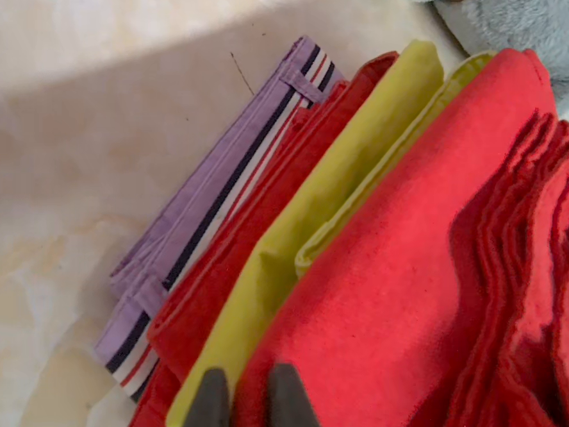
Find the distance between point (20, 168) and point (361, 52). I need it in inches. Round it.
About 10 inches.
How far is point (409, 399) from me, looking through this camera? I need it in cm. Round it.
It's 15 centimeters away.
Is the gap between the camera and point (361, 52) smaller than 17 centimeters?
no
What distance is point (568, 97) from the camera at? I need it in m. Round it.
0.35 meters, roughly.
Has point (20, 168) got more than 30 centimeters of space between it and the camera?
no
